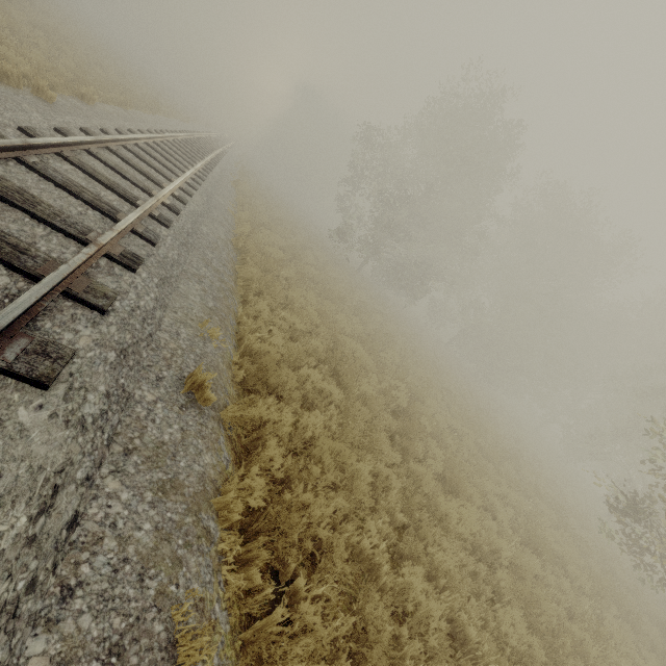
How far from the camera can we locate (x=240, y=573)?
2.81 metres

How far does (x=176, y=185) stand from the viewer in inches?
342

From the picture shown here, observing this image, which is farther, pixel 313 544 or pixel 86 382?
pixel 313 544

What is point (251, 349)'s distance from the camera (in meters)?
6.12

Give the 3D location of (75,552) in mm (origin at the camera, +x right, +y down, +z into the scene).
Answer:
(-1559, 1326, 2016)

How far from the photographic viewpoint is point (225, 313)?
600cm

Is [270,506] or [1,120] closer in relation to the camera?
[270,506]

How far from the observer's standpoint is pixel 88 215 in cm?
484

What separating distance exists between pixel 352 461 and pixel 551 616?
5375 millimetres

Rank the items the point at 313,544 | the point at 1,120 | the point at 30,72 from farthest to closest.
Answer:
the point at 30,72 → the point at 1,120 → the point at 313,544

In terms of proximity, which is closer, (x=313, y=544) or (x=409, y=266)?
(x=313, y=544)

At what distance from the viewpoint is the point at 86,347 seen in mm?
3029

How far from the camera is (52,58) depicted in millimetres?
12492

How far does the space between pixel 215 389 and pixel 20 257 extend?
7.60 feet

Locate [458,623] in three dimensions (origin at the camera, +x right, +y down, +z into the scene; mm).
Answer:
(1646, 3818, 4371)

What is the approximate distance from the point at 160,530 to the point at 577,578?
1068 centimetres

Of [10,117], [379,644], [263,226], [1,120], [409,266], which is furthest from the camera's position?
[409,266]

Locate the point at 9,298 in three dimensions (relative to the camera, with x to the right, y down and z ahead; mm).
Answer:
(-2776, -300, 2861)

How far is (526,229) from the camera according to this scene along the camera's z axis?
93.6 feet

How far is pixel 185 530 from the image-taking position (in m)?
2.58
